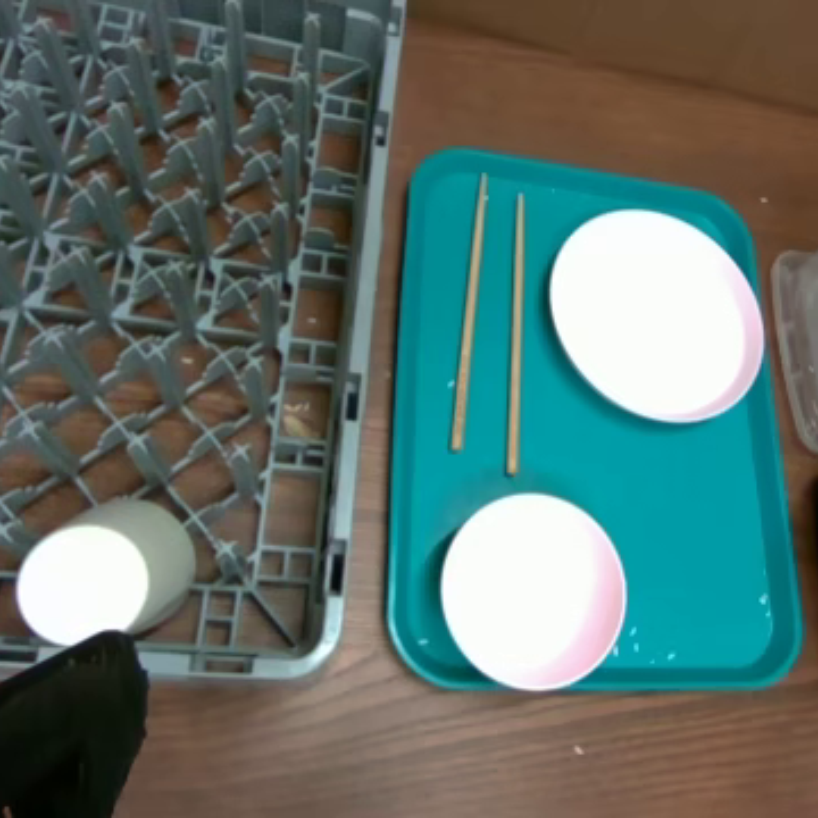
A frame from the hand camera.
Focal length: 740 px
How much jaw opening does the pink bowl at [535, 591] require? 11.8 centimetres
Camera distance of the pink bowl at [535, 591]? 48.0 centimetres
